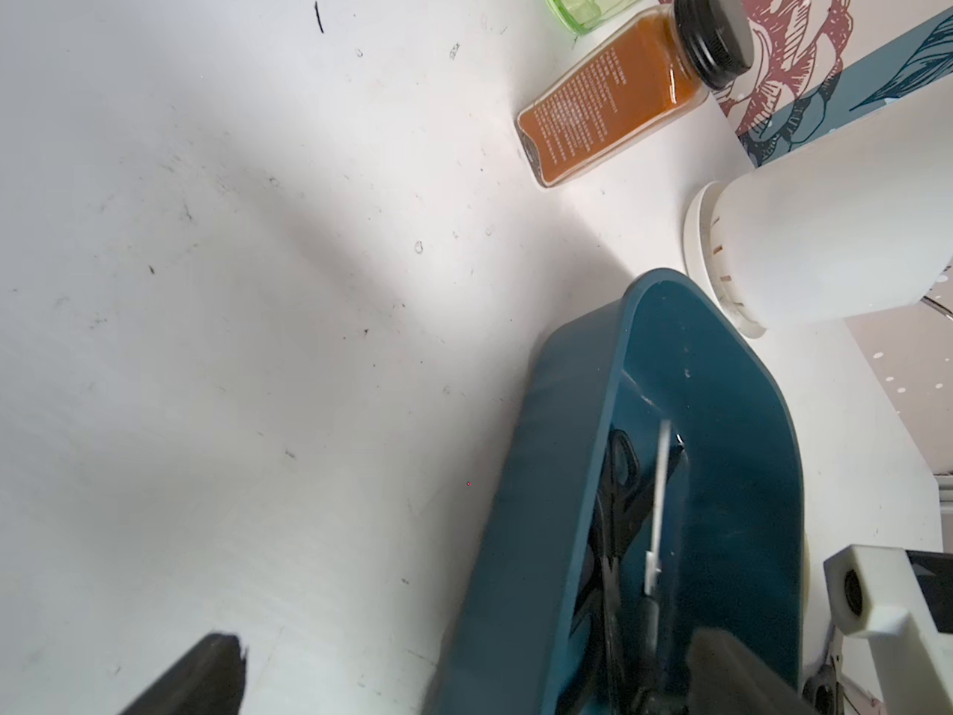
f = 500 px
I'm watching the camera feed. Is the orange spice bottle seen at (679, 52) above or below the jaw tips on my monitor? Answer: above
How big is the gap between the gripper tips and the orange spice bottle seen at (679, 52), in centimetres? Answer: 23.0
